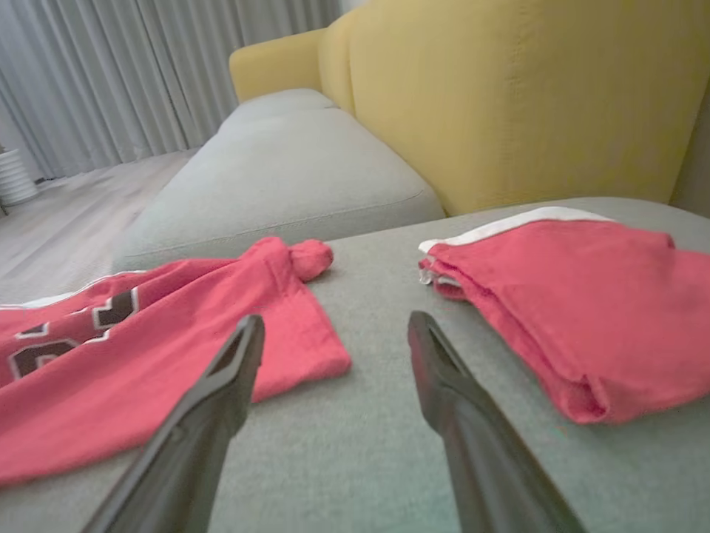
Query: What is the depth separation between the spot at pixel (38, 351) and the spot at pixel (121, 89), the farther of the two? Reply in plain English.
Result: The depth of the spot at pixel (121, 89) minus the depth of the spot at pixel (38, 351) comes out to 2.84 meters.
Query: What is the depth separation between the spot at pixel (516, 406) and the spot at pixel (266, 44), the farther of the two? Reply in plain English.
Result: The depth of the spot at pixel (266, 44) minus the depth of the spot at pixel (516, 406) comes out to 2.38 meters.
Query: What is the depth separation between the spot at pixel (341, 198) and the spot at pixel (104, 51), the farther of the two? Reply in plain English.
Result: The depth of the spot at pixel (104, 51) minus the depth of the spot at pixel (341, 198) comes out to 2.34 meters.
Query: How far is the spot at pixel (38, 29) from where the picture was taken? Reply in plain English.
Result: The camera depth at the spot at pixel (38, 29) is 2.76 meters.
